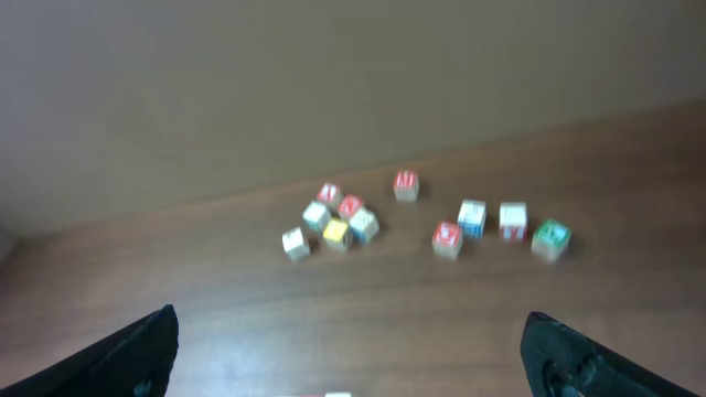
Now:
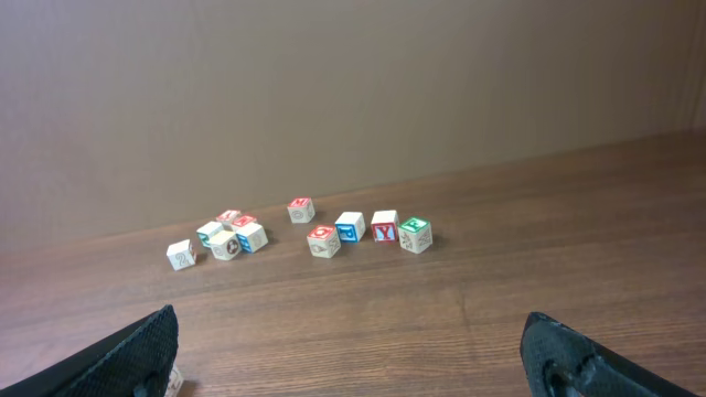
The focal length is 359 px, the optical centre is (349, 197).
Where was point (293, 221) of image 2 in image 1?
[398, 197]
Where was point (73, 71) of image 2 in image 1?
[130, 55]
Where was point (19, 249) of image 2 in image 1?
[121, 216]
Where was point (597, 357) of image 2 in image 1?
on the gripper
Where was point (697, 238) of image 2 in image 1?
out of view
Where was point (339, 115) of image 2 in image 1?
[446, 77]
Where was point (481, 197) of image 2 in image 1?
[615, 176]
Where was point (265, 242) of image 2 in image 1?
[377, 229]
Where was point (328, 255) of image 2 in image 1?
[452, 255]
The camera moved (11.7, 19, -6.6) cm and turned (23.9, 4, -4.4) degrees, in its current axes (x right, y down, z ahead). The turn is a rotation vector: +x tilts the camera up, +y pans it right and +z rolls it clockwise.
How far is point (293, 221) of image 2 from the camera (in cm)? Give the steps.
Match in image 1: (398, 197)
Lens distortion: small
Without the rotation = (398, 197) rotated by (-23.9, -4, 4.4) degrees = (369, 359)
Shift in y = 359 - 221 = 138 px
Pixels from centre = 359 - 197 = 162 px
Depth = (focal length * move down - pixels from centre * move ahead) / shift = (359 * 19 - 162 * (-6.6)) / 138 = (6821 - (-1069.2)) / 138 = 7890.2 / 138 = 57.2 cm
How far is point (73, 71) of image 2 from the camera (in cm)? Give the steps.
Match in image 1: (130, 55)
Lens distortion: small
Without the rotation = (130, 55) rotated by (-23.9, -4, 4.4) degrees = (119, 193)
Shift in y = 193 - 71 = 122 px
Pixels from centre = 193 - 197 = -4 px
Depth = (focal length * move down - pixels from centre * move ahead) / shift = (359 * 19 - (-4) * (-6.6)) / 122 = (6821 - 26.4) / 122 = 6794.6 / 122 = 55.7 cm
